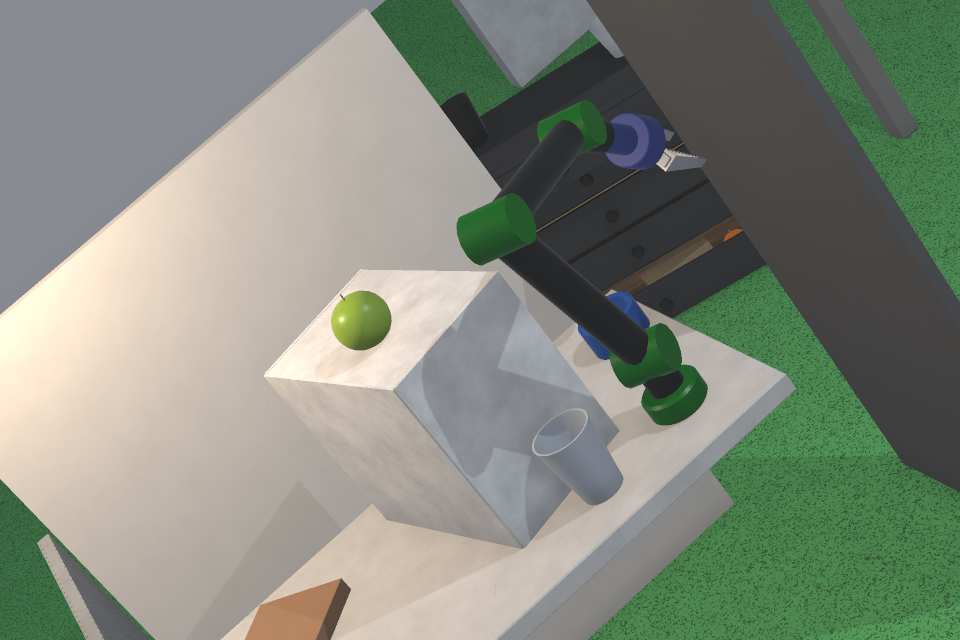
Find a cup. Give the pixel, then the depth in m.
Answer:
(578, 456), 2.479 m

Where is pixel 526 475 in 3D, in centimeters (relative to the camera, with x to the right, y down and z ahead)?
(6.1, 20.3, 255.1)

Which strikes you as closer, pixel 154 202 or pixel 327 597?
pixel 327 597

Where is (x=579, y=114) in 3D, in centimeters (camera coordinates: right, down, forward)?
(13.4, -27.7, 263.0)

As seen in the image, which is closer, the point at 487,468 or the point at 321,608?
the point at 487,468

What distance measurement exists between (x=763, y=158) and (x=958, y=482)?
699 millimetres

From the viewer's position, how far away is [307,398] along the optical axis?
2.662m

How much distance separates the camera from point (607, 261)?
4.101 metres

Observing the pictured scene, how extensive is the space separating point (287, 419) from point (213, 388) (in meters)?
0.134

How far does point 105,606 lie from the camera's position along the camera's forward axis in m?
2.654

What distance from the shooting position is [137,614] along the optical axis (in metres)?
3.083

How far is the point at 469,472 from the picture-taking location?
249.9cm

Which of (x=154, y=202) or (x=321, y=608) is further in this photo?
(x=154, y=202)

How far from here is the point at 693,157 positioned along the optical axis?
2865 millimetres

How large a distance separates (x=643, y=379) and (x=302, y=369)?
46.6cm

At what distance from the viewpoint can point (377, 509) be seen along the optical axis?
2874mm

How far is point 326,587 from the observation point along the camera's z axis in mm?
2733

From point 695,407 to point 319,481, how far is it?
817 mm
